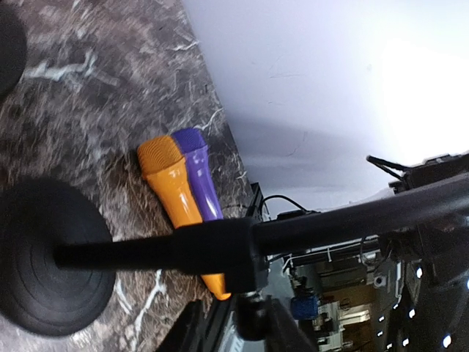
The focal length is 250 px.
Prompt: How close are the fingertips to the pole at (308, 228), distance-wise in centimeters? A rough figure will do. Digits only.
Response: 5

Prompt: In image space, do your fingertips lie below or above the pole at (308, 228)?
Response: below

